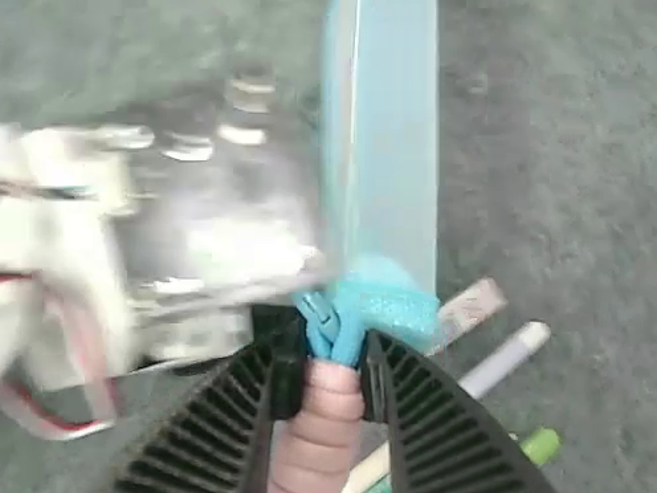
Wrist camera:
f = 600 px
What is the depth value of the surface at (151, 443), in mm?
94 mm
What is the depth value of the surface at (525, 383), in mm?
308 mm
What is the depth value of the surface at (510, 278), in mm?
313 mm
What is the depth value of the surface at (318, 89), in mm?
315 mm
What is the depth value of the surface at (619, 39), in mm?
335 mm
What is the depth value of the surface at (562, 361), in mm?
311 mm
